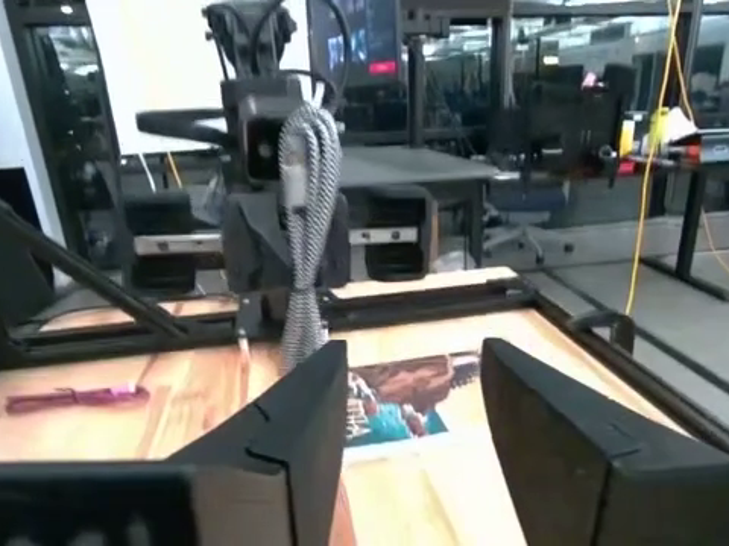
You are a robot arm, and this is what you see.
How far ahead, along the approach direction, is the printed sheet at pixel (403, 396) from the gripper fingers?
33.9cm
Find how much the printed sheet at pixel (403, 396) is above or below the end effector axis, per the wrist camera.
down: 24.5cm
